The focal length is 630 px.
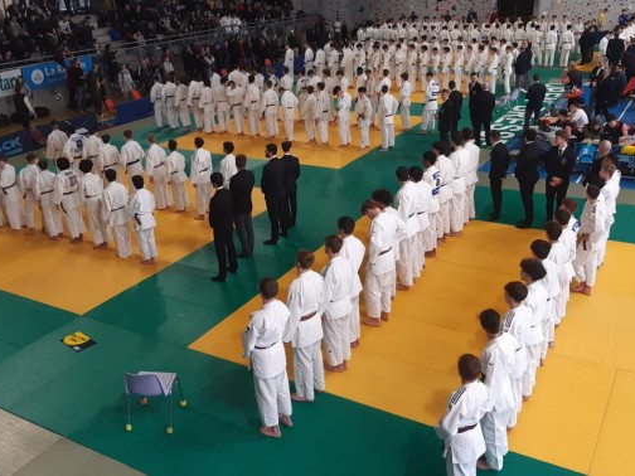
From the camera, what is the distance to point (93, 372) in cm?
812

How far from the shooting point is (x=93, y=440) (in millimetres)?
6947

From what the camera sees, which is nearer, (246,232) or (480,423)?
(480,423)

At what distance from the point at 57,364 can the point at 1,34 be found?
59.5 ft

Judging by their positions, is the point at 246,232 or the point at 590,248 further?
the point at 246,232

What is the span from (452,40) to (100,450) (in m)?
23.5

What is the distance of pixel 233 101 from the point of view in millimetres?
17861

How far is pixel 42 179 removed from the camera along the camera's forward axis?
11.5 metres

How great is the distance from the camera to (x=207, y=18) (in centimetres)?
2850

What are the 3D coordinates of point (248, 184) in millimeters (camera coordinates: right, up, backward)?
(-1162, 906, -10611)

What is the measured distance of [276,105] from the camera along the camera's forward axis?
56.5 ft

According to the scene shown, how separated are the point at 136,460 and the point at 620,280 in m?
7.46

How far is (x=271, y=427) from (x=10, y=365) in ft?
12.9

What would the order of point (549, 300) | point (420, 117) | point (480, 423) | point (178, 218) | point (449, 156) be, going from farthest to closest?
point (420, 117) > point (178, 218) > point (449, 156) > point (549, 300) > point (480, 423)

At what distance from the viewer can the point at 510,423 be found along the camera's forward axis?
22.1ft

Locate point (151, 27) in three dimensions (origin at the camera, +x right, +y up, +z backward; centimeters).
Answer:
(-701, 893, -2646)

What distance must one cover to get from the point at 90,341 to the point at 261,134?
1076 cm

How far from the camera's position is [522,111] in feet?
64.2

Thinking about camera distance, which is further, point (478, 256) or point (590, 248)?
point (478, 256)

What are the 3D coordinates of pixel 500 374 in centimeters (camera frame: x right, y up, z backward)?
(170, -127, -588)

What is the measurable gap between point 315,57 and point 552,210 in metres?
16.1

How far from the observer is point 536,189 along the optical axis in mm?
13353

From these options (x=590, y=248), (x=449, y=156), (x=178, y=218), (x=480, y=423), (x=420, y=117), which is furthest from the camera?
(x=420, y=117)
